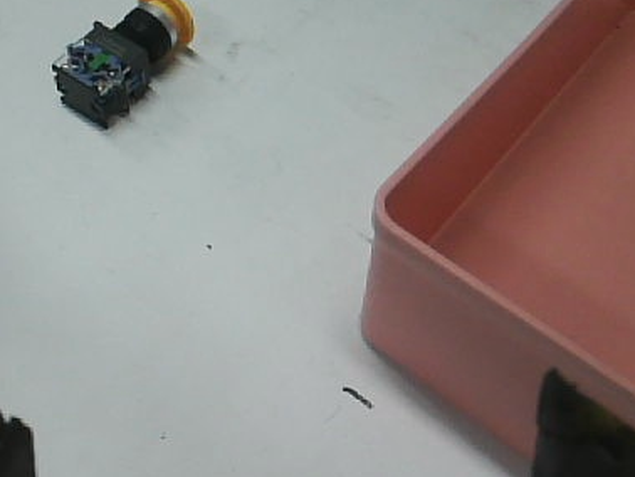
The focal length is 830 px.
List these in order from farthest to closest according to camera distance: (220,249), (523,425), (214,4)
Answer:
(214,4) > (220,249) > (523,425)

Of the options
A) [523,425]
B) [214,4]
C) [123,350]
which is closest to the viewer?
[523,425]

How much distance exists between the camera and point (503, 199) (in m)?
0.434

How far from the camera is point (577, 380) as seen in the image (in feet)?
0.949

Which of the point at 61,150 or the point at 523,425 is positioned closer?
the point at 523,425

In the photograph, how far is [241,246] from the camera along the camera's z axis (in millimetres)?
405

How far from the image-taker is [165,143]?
433 millimetres

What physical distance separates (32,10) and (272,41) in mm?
140

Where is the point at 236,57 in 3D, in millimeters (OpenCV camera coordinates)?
(-47, -104, 473)

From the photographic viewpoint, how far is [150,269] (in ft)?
1.282

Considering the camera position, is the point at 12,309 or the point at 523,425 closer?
the point at 523,425

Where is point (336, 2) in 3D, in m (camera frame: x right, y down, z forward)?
(0.012, -0.144, 0.508)

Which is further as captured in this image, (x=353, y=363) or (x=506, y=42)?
(x=506, y=42)

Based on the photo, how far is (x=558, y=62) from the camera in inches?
16.81

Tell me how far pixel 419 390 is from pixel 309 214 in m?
0.105

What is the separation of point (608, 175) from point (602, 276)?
0.212 ft

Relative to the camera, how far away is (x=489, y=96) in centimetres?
34.8

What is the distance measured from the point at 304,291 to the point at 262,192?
2.41 inches

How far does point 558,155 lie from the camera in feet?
1.489

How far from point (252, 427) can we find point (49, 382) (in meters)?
0.091

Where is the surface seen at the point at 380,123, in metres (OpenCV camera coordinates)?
(0.035, -0.063, 0.459)

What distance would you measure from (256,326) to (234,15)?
0.206 metres

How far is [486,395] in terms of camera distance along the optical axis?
0.341 m
